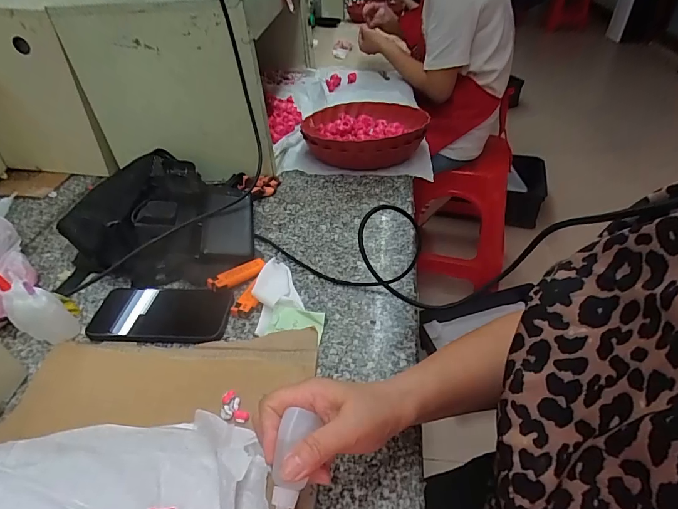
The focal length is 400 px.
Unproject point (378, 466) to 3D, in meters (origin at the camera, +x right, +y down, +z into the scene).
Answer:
(0.036, 0.190, 0.357)

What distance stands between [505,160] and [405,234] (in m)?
0.88

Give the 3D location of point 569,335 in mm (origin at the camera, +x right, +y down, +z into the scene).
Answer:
(158, 55, 274)

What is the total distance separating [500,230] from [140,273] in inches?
47.38

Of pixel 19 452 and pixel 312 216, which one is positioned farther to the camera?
pixel 312 216

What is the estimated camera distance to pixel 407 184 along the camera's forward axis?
2.370ft

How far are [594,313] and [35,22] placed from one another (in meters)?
0.84

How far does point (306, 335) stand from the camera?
1.523ft

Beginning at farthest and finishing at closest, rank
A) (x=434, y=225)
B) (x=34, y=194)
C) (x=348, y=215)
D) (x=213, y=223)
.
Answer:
(x=434, y=225), (x=34, y=194), (x=348, y=215), (x=213, y=223)

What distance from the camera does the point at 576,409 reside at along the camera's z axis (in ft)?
0.81

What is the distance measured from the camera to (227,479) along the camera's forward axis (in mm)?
328

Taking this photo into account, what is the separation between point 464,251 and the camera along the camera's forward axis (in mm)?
1784

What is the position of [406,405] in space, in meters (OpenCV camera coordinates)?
(0.054, 0.120, 0.319)

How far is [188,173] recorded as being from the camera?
2.218ft

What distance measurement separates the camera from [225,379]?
1.398 feet

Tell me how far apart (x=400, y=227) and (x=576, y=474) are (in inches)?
17.42

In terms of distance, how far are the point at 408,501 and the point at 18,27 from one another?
86.0 centimetres

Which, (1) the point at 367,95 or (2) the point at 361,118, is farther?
(1) the point at 367,95

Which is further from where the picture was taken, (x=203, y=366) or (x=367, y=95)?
(x=367, y=95)

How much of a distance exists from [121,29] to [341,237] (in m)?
0.46

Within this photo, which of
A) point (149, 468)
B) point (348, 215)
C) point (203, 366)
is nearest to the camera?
point (149, 468)

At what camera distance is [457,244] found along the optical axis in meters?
1.78

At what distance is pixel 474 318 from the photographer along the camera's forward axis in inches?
54.94
